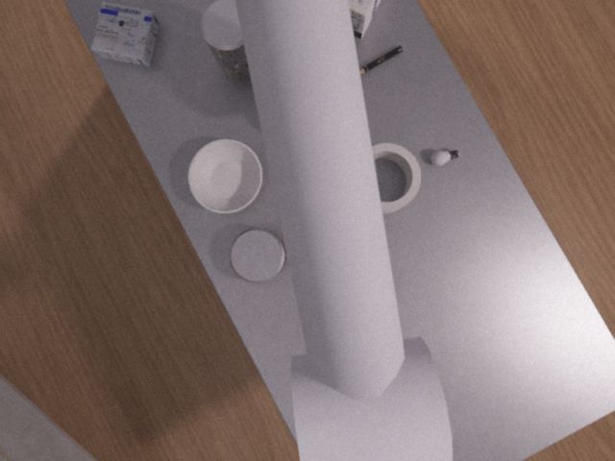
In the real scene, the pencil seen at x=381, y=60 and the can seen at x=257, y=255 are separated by 36.6 centimetres, point to point.
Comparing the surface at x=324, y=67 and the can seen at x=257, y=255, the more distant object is the can seen at x=257, y=255.
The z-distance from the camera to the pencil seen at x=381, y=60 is 68.5 centimetres.
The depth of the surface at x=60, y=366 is 129.0 centimetres.
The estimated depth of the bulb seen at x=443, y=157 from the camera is 66.1 centimetres.
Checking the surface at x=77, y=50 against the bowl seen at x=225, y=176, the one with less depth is the bowl seen at x=225, y=176.
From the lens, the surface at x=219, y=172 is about 69.0 centimetres away.
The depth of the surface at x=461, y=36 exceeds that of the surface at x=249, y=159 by 62.6 centimetres.
